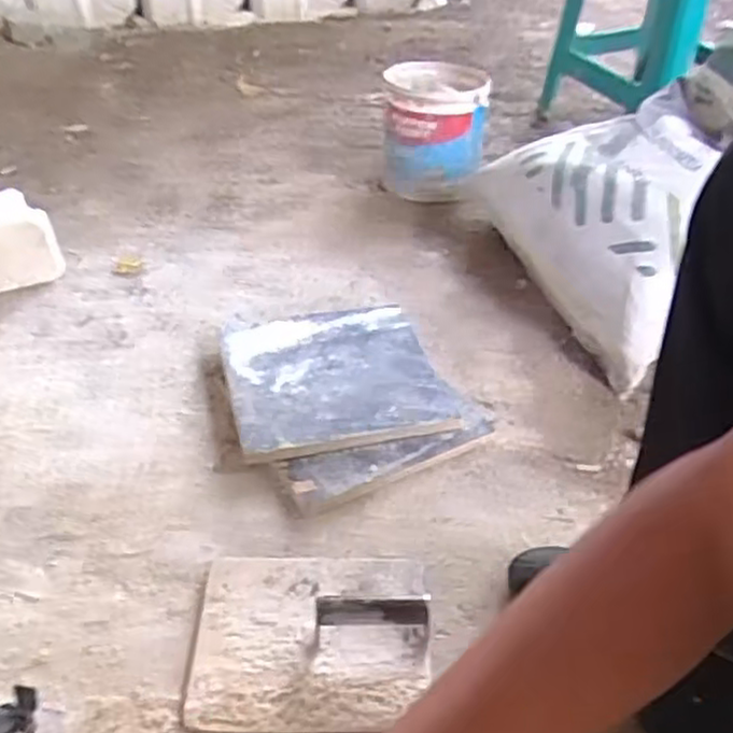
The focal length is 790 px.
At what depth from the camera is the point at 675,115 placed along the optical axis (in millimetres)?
1070

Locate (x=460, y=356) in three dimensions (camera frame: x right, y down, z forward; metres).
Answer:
(0.123, -0.013, 1.021)

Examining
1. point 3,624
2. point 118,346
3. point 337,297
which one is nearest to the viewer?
point 3,624

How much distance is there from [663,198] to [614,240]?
0.275 ft

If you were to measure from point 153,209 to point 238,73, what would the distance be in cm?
60.3

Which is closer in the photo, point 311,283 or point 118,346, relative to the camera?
point 118,346

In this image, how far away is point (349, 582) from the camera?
756mm

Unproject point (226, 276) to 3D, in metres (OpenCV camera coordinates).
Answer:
(-0.200, -0.130, 1.146)

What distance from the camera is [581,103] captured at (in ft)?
5.700

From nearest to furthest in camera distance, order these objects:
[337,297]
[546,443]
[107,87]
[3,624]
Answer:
[3,624] < [546,443] < [337,297] < [107,87]

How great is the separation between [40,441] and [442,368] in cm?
47.0

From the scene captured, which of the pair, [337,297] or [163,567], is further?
[337,297]

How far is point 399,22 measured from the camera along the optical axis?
6.799 feet

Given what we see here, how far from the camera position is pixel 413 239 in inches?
49.58

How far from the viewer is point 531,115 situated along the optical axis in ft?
5.649

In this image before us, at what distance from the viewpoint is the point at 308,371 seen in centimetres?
95.3

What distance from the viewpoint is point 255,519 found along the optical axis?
2.658 ft

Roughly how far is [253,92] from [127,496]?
115.3cm

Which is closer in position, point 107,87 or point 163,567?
point 163,567

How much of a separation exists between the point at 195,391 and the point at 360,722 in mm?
452

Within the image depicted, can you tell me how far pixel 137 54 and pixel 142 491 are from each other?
4.056 feet

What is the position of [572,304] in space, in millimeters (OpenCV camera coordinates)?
(272, -83, 1028)

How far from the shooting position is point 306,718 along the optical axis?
25.92 inches
